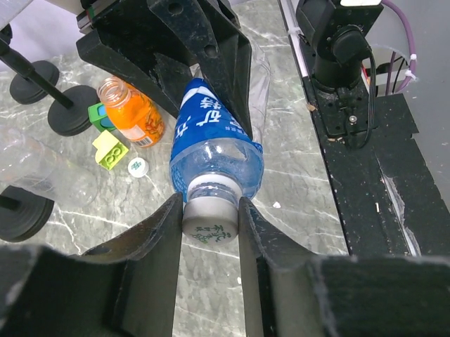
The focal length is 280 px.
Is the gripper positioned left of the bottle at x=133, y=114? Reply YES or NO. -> NO
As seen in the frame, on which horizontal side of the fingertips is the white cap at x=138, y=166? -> Left
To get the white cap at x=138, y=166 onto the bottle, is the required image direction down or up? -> Up
